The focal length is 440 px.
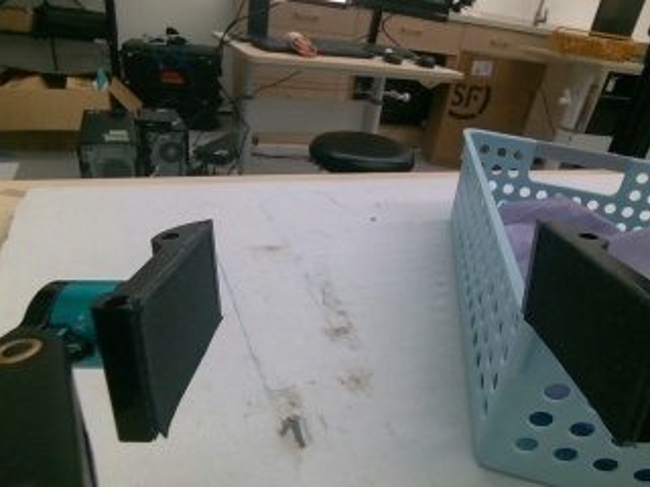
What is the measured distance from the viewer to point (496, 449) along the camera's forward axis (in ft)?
0.587

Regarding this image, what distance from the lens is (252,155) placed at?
95.91 inches

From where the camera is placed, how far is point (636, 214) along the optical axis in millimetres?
382

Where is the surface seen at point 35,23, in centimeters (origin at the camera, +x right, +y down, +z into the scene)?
(-157.1, -119.9, 240.7)

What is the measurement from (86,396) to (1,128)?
2.389 meters

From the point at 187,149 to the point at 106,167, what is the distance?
32.4 centimetres

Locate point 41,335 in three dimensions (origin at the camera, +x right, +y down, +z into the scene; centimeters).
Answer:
(-4.1, 1.3, 6.4)

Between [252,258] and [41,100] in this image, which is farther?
[41,100]

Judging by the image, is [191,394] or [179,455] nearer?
[179,455]

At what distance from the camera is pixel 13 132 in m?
2.079

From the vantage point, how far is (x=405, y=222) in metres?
0.397

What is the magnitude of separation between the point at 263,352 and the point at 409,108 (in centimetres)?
273.9

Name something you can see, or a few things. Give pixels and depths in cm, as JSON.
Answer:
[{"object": "basket", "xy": [500, 305], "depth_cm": 18.2}]

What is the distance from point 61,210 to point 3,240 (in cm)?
4.5

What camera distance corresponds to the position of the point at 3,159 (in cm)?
202.2

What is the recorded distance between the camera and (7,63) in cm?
251.5

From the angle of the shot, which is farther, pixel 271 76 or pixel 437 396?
pixel 271 76

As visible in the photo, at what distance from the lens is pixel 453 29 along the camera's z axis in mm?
2598
